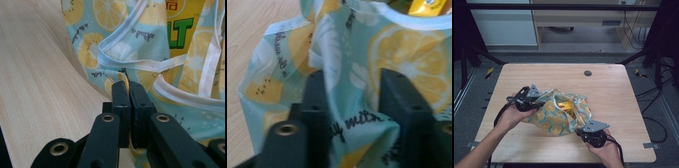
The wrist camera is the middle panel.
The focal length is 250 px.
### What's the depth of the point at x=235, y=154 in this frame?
The point at x=235, y=154 sits about 0.25 metres away.

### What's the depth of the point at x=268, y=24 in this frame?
The point at x=268, y=24 sits about 0.30 metres away.

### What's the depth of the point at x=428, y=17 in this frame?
The point at x=428, y=17 sits about 0.15 metres away.

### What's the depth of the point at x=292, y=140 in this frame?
The point at x=292, y=140 sits about 0.07 metres away.

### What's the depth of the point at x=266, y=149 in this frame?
The point at x=266, y=149 sits about 0.06 metres away.

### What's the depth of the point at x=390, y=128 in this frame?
The point at x=390, y=128 sits about 0.08 metres away.

